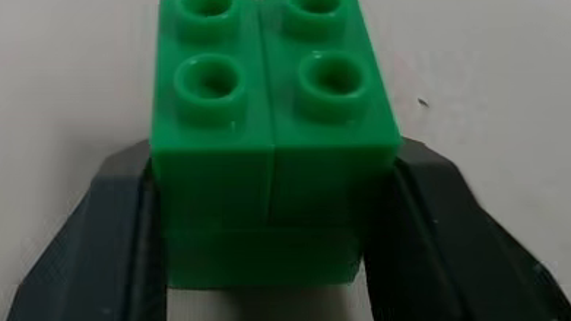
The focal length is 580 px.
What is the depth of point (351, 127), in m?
0.07
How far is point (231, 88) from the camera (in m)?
0.08
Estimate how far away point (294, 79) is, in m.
0.08
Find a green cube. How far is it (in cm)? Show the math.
Position in the image: (269, 137)
Opposite edges: (151, 138), (397, 129)
Apparent size = sqrt((397 - 151)**2 + (138 - 129)**2) = 246 px
Actual size ~ 3.2 cm
Depth = focal length * actual size / apparent size = 580 * 3.2 / 246 = 7.5 cm
